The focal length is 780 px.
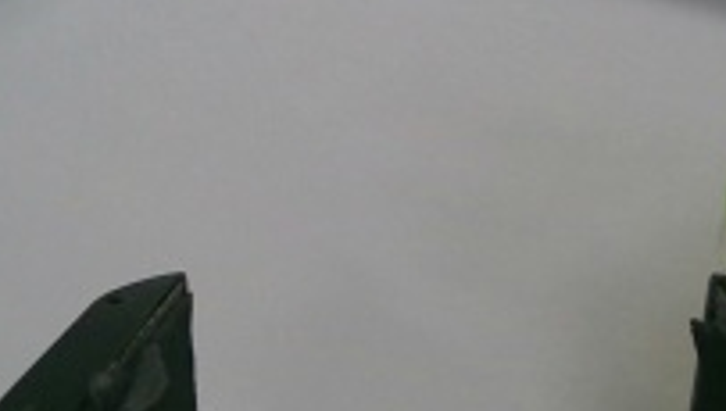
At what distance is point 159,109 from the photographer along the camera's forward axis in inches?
10.10

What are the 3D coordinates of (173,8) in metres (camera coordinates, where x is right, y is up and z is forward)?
(-0.067, 0.069, 0.286)

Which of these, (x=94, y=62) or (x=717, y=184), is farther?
(x=94, y=62)

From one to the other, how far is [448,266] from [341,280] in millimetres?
28

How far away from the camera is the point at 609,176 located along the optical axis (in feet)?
0.66

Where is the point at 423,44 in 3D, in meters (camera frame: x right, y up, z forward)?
(0.019, 0.049, 0.247)

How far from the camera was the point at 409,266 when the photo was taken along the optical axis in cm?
19.9

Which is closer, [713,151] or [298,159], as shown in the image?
[713,151]

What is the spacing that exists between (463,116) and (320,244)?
5.6cm

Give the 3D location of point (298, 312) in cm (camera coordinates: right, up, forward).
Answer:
(-1.6, -2.8, 19.8)

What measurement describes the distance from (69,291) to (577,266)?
0.14 m

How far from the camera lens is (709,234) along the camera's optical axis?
7.33 inches

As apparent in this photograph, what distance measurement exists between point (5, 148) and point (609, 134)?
19.2cm

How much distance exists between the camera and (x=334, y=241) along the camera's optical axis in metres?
0.21

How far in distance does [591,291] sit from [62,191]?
161 mm

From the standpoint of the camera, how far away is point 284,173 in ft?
0.75

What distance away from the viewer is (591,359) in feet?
0.57

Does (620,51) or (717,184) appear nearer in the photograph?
(717,184)

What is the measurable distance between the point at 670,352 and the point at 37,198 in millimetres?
189

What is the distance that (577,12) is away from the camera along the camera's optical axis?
9.46 inches

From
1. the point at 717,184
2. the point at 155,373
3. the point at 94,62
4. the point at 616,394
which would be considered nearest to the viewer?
the point at 155,373

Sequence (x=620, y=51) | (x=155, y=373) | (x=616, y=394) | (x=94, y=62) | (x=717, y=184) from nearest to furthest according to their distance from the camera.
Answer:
(x=155, y=373)
(x=616, y=394)
(x=717, y=184)
(x=620, y=51)
(x=94, y=62)

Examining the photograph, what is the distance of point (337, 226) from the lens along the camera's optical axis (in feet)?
0.69
